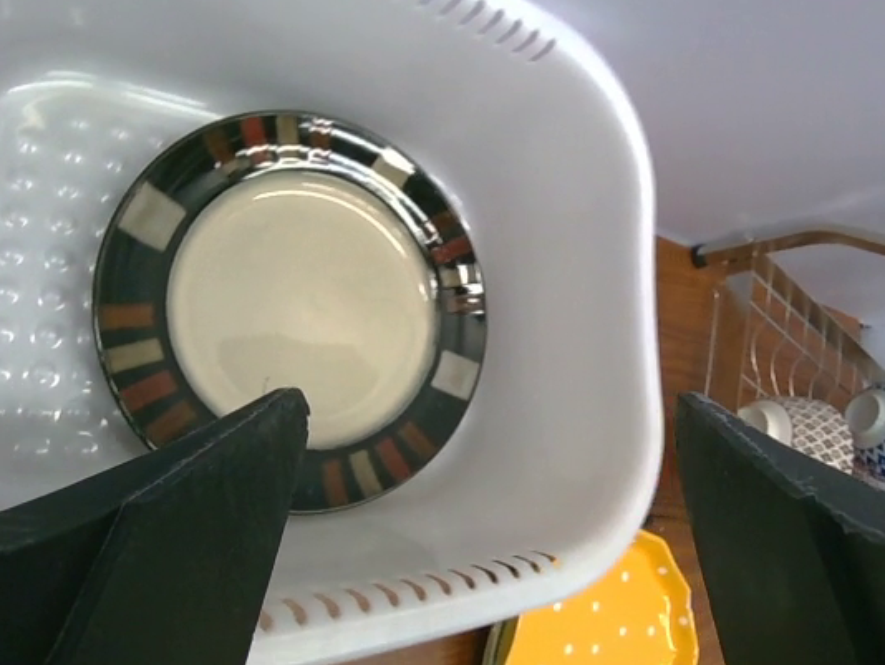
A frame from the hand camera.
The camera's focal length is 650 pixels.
Robot self-check: advance 10 cm in gripper direction; still short of the white plastic bin located at (564,224)?

Yep.

For the black-rimmed cream plate located at (290,310), what's the left/right correction for the gripper? Round it. Use a full sentence.

To line the gripper up with the black-rimmed cream plate located at (290,310), it needs to move 12 cm to the left.

In this image, how far are the gripper's fingertips from the orange dotted plate located at (622,631)? Round it. Use a full sentence.

Measured at the fingertips, my distance to the orange dotted plate located at (622,631) is 41 cm.

What advance is still needed to bring the fingertips level with the black-rimmed cream plate located at (290,310)? Round it. Use a full sentence.

The fingertips would come level with the black-rimmed cream plate located at (290,310) after a forward move of 16 cm.

Is the white plastic bin located at (564,224) further left than the gripper is?

Nope.

